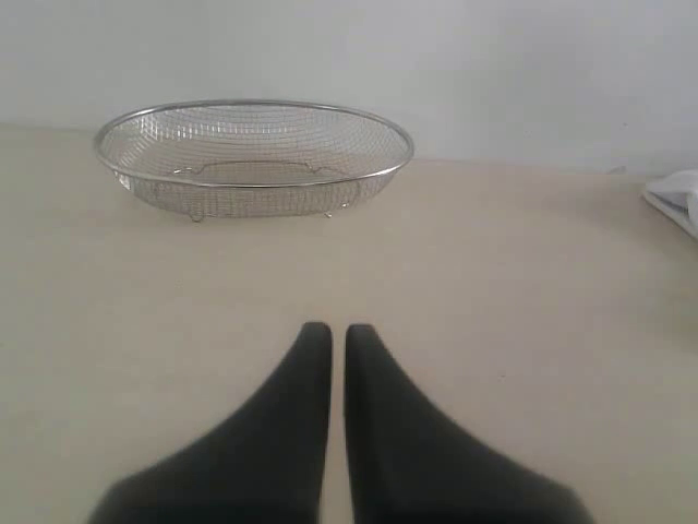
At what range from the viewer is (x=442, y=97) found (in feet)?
2.116

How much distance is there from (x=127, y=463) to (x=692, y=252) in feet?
1.734

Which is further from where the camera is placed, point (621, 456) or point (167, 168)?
point (167, 168)

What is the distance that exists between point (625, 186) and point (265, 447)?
0.699m

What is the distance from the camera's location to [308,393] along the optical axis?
8.1 cm

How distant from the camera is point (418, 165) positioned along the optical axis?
2.206ft

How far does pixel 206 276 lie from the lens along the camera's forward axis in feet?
1.446

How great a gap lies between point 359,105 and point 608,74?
0.287 metres

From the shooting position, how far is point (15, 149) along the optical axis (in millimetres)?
617

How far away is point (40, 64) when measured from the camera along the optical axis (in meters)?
0.642

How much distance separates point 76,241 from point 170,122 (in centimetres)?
19.7

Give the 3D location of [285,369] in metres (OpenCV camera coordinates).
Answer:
(-0.010, 0.022, 0.088)

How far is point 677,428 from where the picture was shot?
344 millimetres

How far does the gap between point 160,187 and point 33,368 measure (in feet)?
0.561

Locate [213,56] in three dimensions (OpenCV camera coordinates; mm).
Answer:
(-155, -210, 627)

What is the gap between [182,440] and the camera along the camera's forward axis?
1.013 feet

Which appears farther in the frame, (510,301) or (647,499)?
(510,301)

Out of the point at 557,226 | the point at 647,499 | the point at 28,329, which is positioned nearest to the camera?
the point at 647,499

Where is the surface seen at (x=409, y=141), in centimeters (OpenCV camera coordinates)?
(7.6, -11.7, 65.4)

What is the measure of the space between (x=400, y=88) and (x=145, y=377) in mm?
442

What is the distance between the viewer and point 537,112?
65.1 cm

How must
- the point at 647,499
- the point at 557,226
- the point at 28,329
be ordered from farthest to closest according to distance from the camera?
the point at 557,226 → the point at 28,329 → the point at 647,499

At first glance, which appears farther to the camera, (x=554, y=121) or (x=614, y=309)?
(x=554, y=121)
